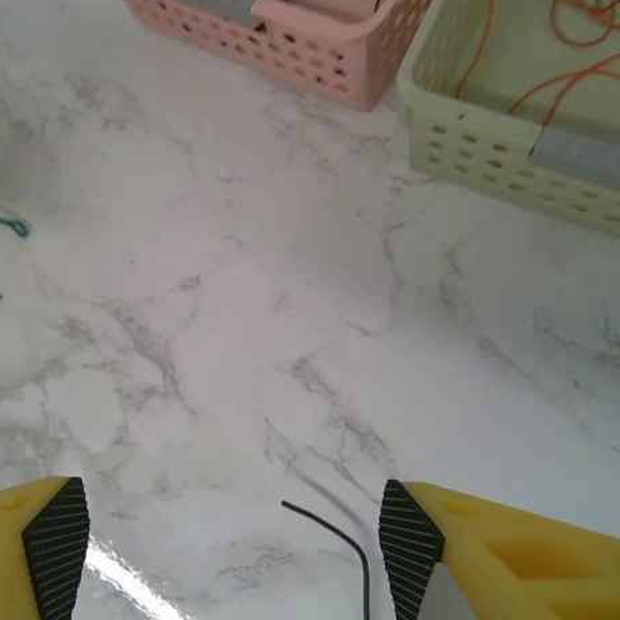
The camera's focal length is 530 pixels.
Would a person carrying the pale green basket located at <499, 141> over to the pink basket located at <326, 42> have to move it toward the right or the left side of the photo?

left

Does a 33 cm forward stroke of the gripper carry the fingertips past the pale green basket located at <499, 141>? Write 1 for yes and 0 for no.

1

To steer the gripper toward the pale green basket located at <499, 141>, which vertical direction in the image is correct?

up

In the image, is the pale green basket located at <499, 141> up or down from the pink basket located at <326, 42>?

down

